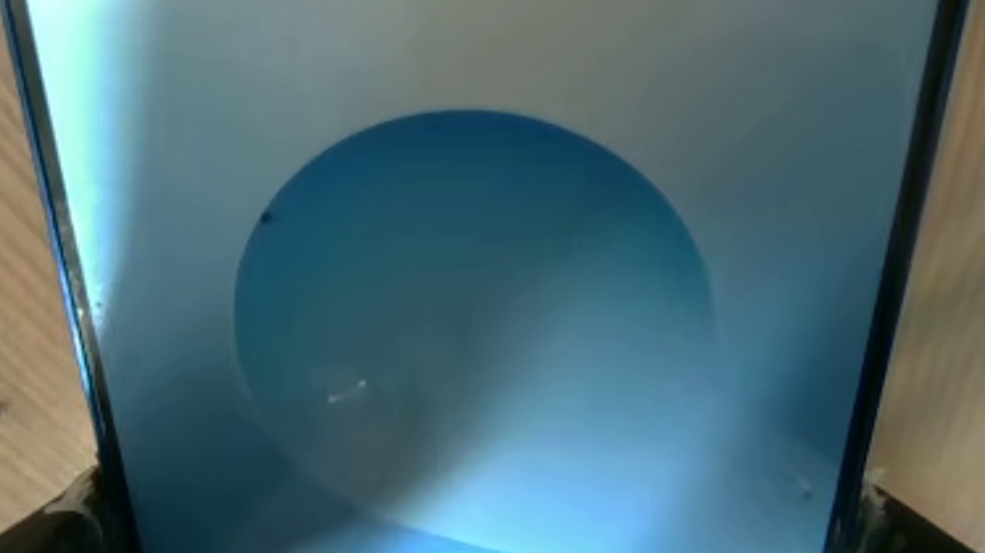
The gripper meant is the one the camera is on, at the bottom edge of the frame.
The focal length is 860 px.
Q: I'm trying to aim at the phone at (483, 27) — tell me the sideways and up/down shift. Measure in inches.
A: 0.0in to the right and 2.2in up.
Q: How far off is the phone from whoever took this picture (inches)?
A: 2.8in or so.
